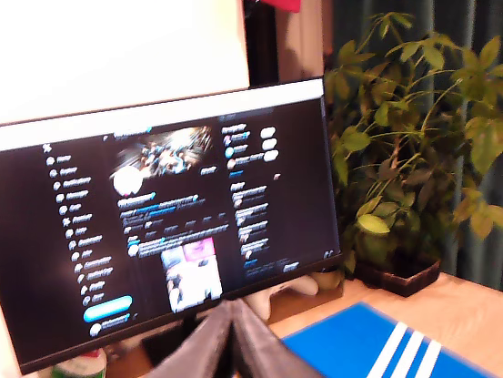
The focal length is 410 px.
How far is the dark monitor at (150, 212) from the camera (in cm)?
61.1
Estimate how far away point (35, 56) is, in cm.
56.3
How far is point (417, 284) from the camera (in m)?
0.828
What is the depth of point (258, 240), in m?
0.682
